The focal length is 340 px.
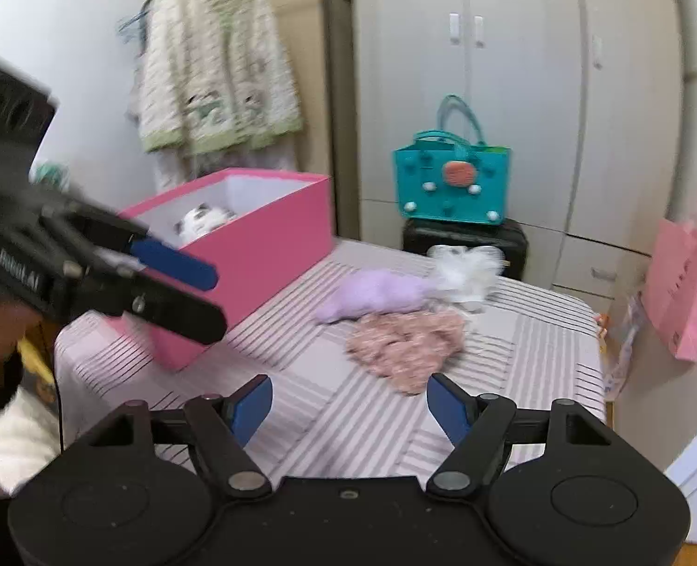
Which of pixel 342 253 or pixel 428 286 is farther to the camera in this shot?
pixel 342 253

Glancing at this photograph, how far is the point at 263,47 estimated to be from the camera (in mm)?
979

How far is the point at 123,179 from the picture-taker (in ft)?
4.302

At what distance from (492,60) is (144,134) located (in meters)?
1.027

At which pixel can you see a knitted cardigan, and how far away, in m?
(214, 70), 0.879 m

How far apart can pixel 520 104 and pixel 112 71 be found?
1606mm

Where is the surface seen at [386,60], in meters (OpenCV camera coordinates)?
(0.119, -0.697, 0.918)

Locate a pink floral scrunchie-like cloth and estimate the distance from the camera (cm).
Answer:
(407, 347), 28.5 cm

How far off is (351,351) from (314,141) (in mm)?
1160

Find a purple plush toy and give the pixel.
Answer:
[377, 295]

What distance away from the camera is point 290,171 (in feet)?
4.368

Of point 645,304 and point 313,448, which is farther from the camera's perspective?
point 645,304

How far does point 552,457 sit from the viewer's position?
0.054 meters

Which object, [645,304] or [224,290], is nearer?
[224,290]

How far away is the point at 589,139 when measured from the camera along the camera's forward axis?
776mm

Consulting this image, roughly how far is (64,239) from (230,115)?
1057 millimetres

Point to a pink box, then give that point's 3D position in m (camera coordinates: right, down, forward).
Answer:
(261,256), at (-0.094, -0.029, 0.366)

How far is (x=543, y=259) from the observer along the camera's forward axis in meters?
1.021

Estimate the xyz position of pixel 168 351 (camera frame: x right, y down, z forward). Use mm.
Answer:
(-163, 60, 281)

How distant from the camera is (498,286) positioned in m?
0.416

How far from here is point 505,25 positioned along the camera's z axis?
71.8 centimetres
